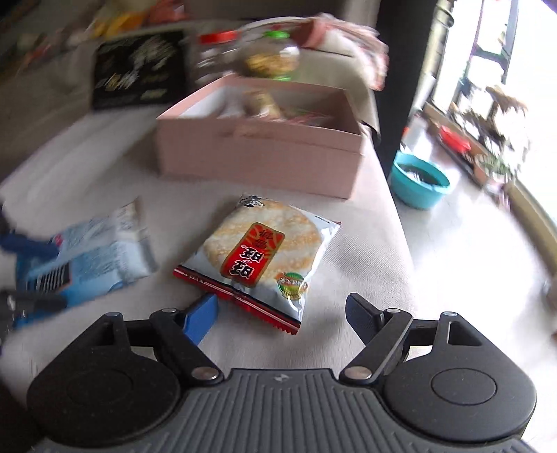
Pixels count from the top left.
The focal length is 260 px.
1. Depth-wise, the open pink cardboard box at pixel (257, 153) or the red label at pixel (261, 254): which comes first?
red label
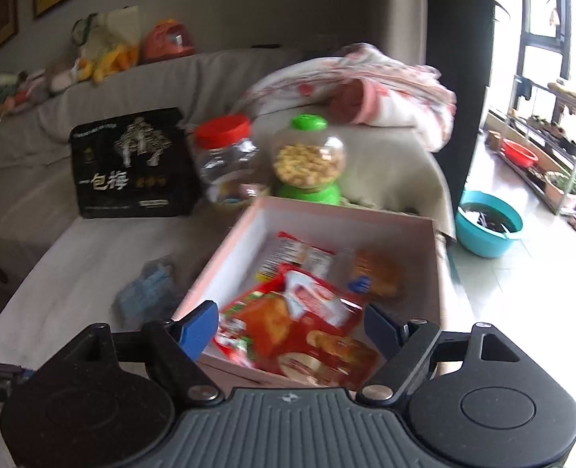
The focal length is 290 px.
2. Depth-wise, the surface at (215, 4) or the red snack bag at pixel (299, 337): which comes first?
red snack bag at pixel (299, 337)
